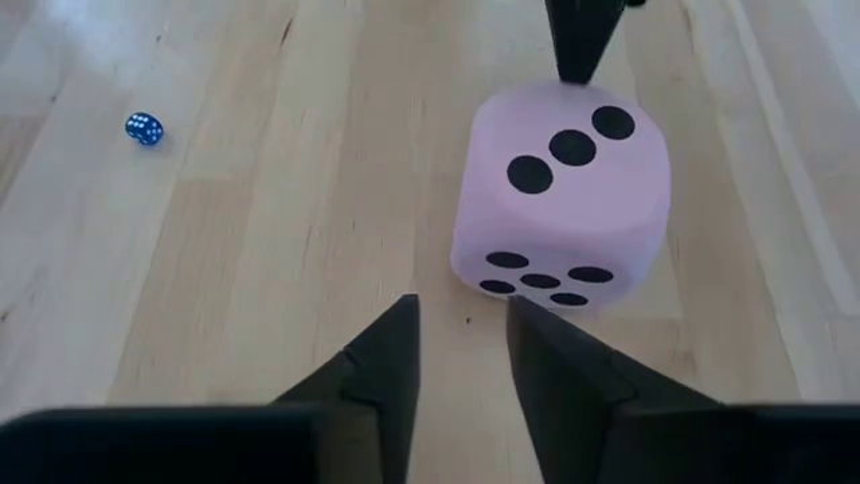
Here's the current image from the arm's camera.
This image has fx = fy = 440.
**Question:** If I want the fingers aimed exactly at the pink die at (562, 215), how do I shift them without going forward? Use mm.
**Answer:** Right by 38 millimeters and up by 8 millimeters

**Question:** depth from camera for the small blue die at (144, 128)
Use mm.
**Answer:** 253 millimeters

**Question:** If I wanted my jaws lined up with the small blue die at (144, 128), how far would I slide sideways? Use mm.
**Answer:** Left by 177 millimeters

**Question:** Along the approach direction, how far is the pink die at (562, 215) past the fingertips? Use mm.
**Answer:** 55 millimeters

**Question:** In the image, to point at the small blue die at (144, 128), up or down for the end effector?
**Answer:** Up

